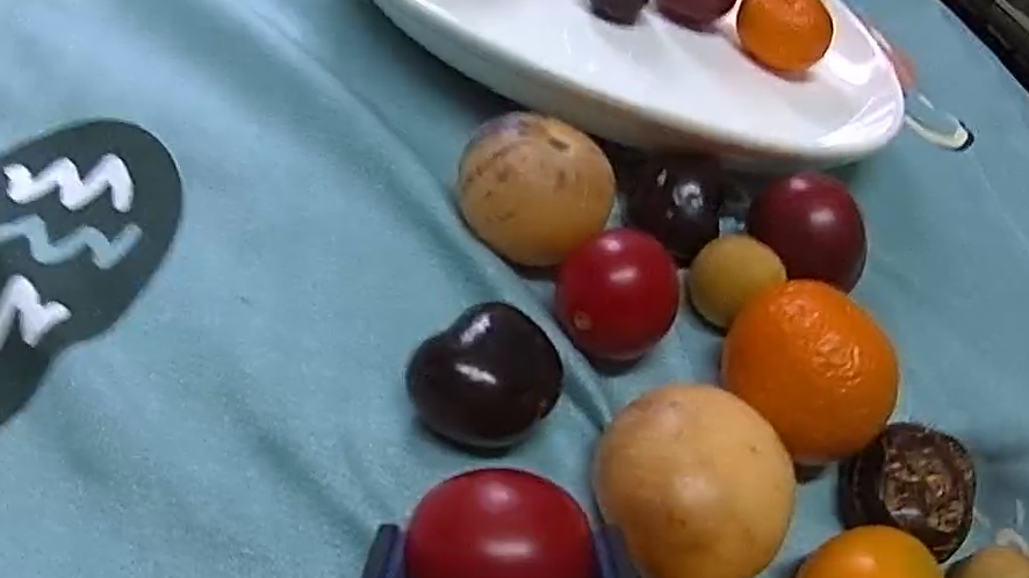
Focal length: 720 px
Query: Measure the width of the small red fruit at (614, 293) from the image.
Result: Approx. 3.2 cm.
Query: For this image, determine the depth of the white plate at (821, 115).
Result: Approx. 27.6 cm.
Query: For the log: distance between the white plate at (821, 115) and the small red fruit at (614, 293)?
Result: Approx. 18.5 cm.
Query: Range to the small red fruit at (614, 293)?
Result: Approx. 16.4 cm.
